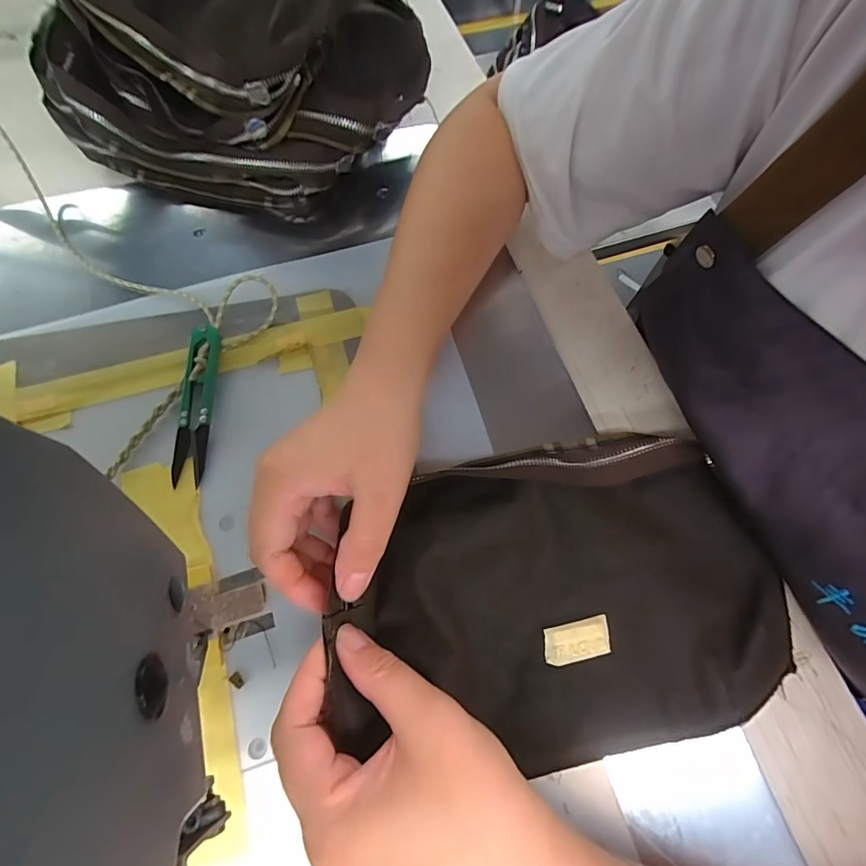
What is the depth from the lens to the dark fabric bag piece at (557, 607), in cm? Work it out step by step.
Opposite edges: (323, 616), (789, 616)
Real span across the view ~ 23.8 cm
Span in the image = 789 - 323 = 466 px
Focal length ~ 420 px
Distance = focal length * real span / span in the image = 420 * 23.8 / 466 = 21.5 cm
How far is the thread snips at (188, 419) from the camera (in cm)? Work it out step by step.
Opposite edges: (199, 327), (177, 486)
Real span across the view ~ 10.2 cm
Span in the image = sqrt((199 - 177)**2 + (486 - 327)**2) = 161 px
Distance = focal length * real span / span in the image = 420 * 10.2 / 161 = 26.6 cm
